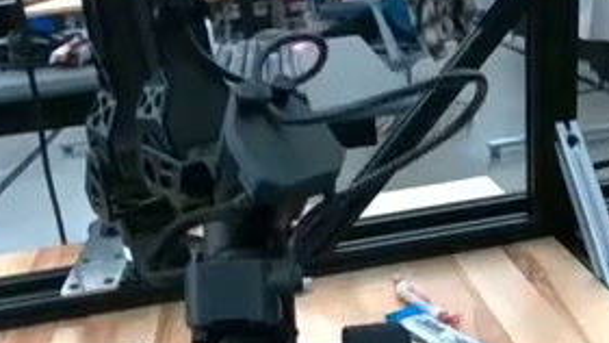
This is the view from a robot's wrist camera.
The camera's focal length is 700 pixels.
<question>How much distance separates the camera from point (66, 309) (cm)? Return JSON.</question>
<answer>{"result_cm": 61.0}</answer>
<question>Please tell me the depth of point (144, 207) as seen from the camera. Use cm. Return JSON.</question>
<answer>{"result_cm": 58.7}</answer>
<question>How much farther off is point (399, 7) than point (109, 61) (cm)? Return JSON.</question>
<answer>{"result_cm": 270.1}</answer>
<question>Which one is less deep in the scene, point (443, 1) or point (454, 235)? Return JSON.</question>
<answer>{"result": "point (454, 235)"}</answer>
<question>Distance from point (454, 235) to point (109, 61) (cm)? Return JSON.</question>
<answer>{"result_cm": 32.2}</answer>
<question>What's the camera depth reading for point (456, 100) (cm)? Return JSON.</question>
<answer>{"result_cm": 59.8}</answer>
